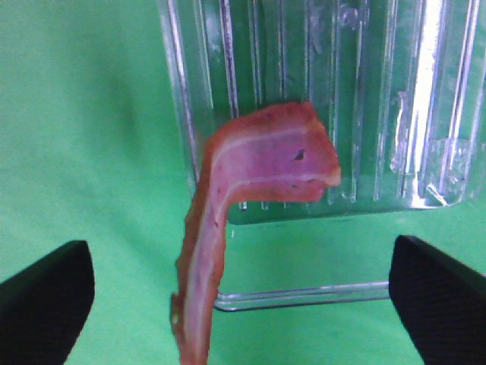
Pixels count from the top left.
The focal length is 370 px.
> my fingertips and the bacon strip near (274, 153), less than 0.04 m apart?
No
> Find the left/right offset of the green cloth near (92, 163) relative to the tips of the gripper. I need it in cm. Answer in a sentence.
To be in line with the green cloth near (92, 163), the fingertips should slide 6.8 cm to the left.
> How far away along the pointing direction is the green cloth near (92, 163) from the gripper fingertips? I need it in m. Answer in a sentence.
Along where the gripper points, the separation between its tips and the green cloth near (92, 163) is 0.062 m.
